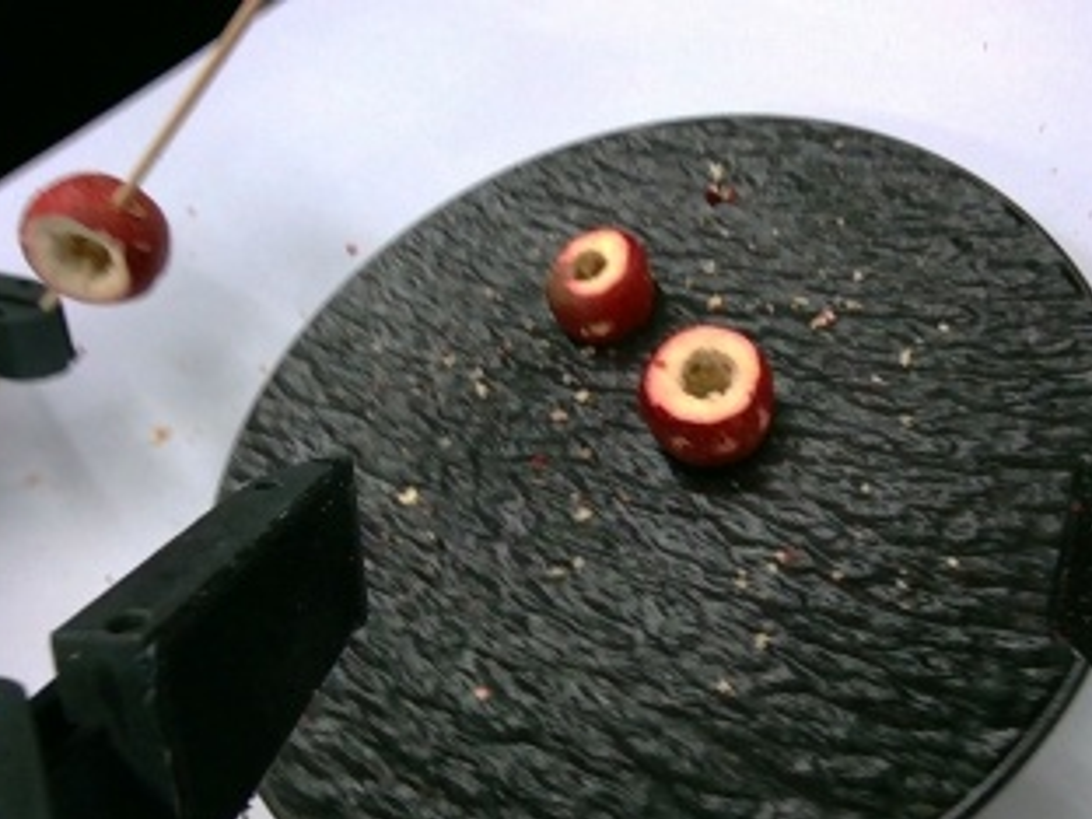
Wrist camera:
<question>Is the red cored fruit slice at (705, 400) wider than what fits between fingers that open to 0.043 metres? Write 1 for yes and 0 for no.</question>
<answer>0</answer>
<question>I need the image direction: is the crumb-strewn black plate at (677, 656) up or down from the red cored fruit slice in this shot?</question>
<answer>down</answer>
